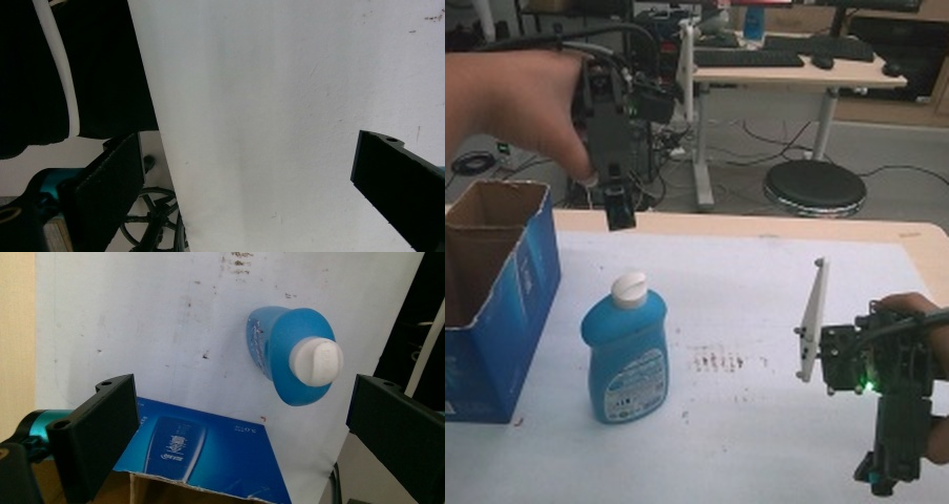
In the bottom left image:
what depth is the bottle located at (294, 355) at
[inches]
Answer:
6.1 inches
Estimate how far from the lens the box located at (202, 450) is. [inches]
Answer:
10.3 inches
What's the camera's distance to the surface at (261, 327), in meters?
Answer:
0.216 meters
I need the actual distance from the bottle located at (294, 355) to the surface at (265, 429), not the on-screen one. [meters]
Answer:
0.239 meters
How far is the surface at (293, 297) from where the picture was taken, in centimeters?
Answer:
31.8 centimeters
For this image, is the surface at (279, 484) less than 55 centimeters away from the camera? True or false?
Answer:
true
